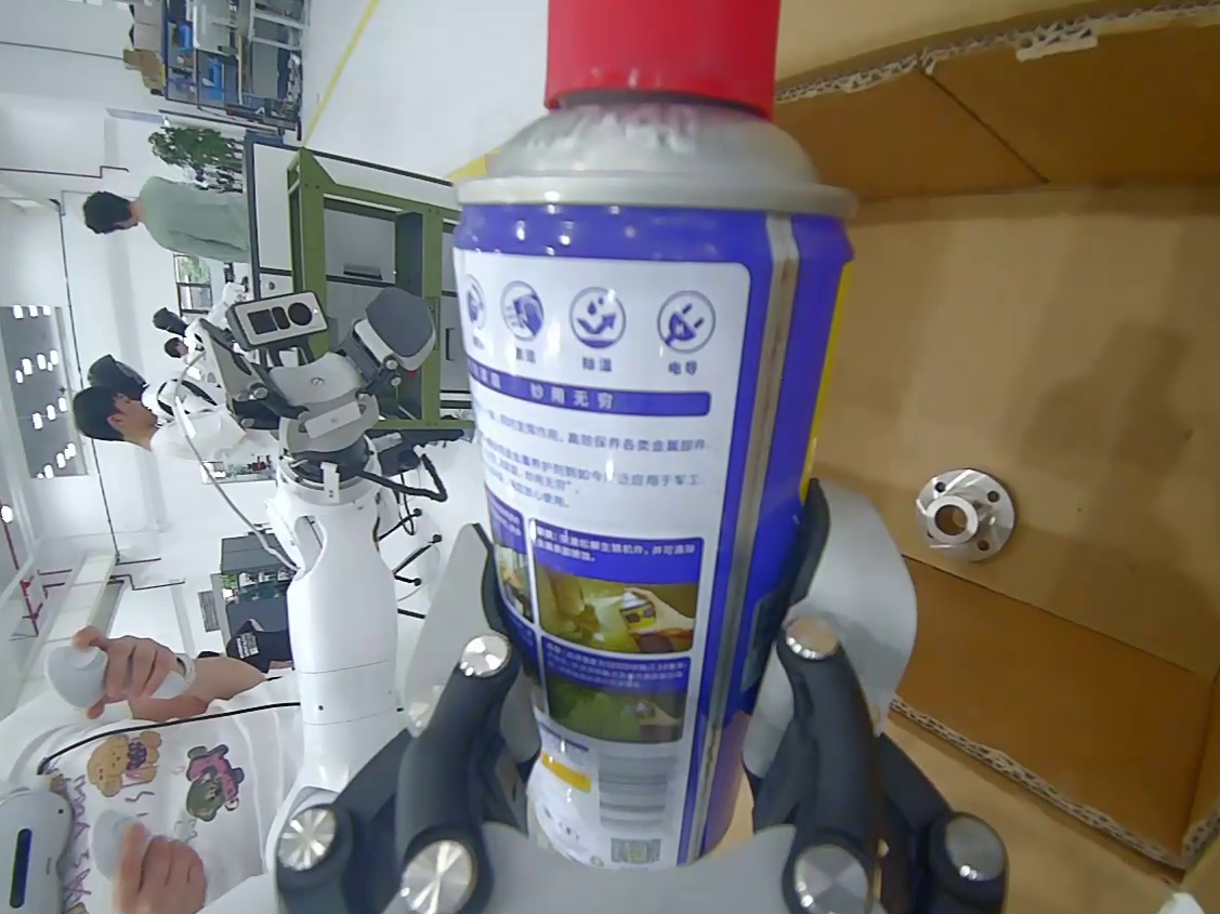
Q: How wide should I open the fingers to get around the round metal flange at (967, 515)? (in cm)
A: 5.2 centimetres, roughly.
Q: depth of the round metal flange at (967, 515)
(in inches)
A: About 12.2 inches.
